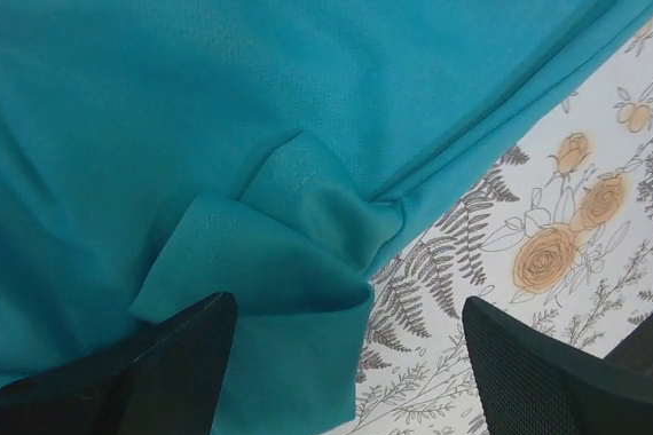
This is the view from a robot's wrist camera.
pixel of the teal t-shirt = (x=278, y=247)
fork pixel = not in frame
